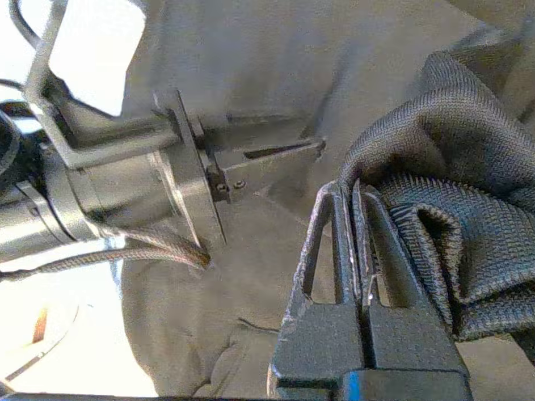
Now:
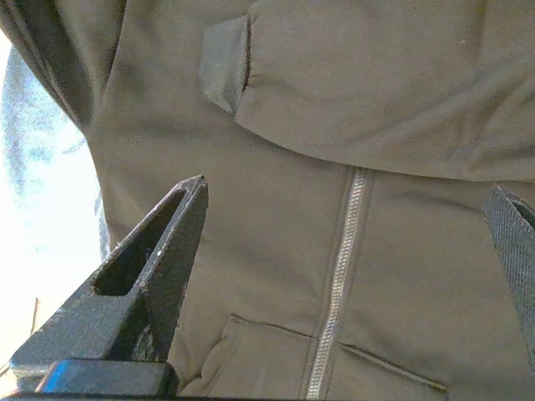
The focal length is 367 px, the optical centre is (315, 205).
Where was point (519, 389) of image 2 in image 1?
out of view
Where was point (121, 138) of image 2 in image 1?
hidden
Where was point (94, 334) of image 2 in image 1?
on the gripper
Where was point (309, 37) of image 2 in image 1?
out of view
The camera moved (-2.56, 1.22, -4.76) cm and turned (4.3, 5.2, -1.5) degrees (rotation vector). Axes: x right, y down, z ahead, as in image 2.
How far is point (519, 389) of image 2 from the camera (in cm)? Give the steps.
In image 1: out of view, so can't triangulate
Estimated depth ≈ 27.7 cm
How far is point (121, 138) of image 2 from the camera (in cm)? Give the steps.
In image 1: hidden, so can't triangulate
Estimated depth ≈ 38.3 cm
